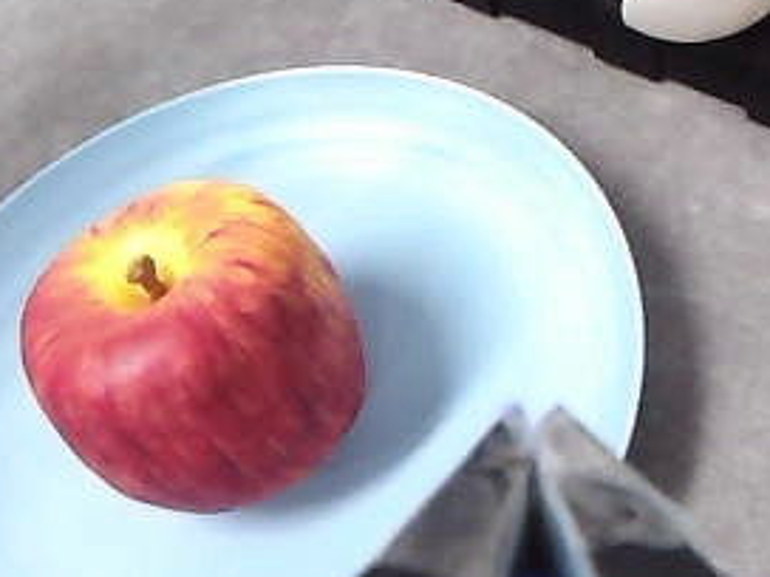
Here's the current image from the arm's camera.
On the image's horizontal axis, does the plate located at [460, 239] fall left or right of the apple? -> right
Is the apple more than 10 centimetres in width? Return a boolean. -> false
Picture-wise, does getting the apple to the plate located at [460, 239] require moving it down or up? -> up
